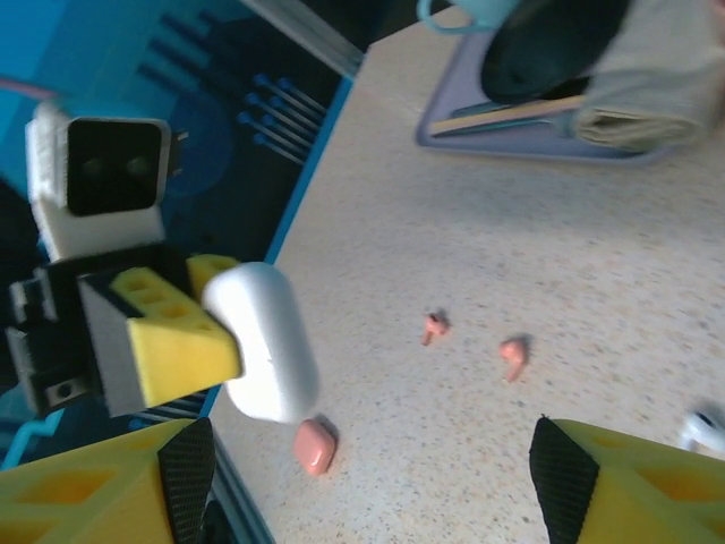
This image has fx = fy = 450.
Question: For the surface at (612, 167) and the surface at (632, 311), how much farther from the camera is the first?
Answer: about 1.9 inches

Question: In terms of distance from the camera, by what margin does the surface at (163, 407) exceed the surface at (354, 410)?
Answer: about 12.2 inches

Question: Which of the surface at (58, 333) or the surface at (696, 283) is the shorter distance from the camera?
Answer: the surface at (58, 333)

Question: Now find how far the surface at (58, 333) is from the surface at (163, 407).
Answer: about 25.8 inches

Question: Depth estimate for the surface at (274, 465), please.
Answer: about 21.0 inches

